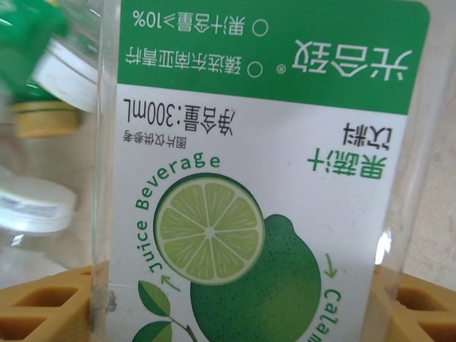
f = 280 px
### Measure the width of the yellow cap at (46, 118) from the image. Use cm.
1.9 cm.

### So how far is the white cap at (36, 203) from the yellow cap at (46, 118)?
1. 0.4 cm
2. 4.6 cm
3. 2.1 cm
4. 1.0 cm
2.

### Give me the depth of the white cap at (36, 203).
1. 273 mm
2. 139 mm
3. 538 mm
2.

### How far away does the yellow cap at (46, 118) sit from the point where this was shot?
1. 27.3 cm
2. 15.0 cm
2.

